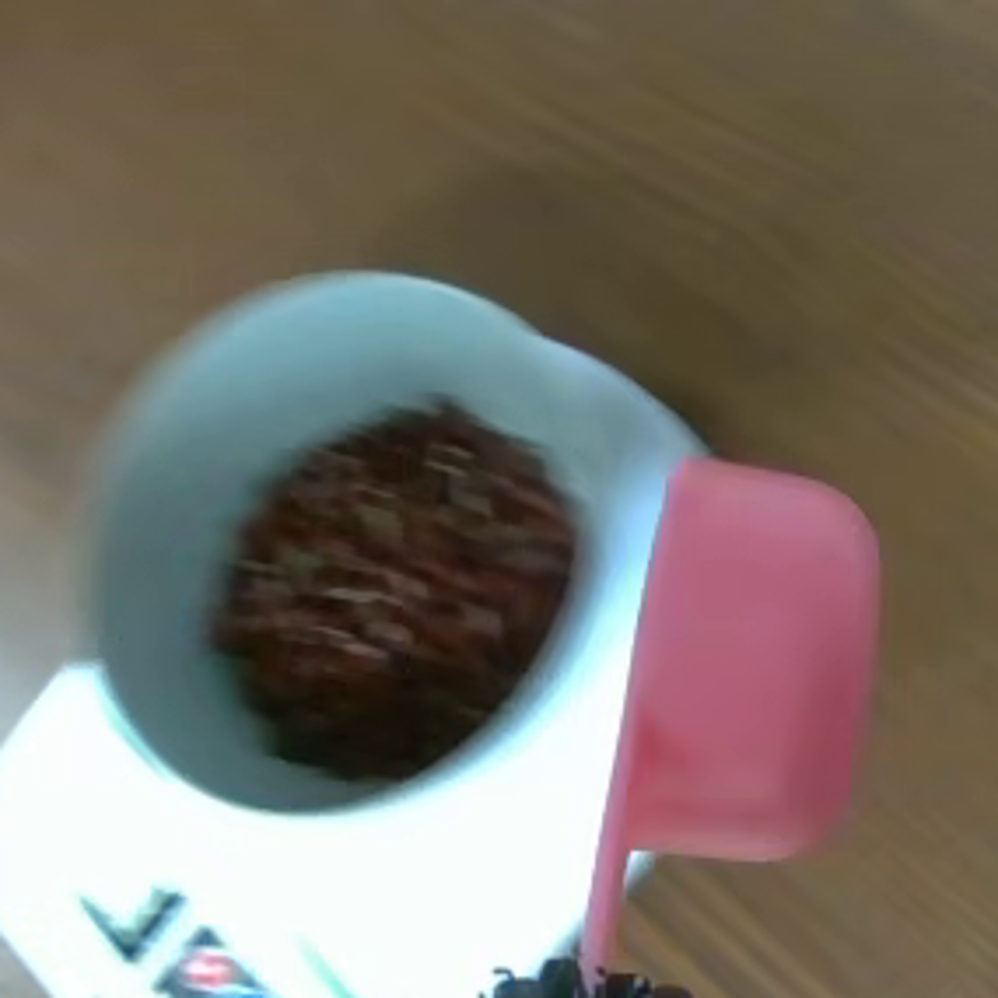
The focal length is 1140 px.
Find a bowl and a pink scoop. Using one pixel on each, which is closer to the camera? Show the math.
Bowl: at (341, 348), depth: about 26.9 cm
Pink scoop: at (754, 632), depth: about 11.3 cm
Comparison: 11.3 < 26.9
Closer: pink scoop
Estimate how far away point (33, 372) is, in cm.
37.7
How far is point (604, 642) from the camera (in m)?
0.272
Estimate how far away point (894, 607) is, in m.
0.298
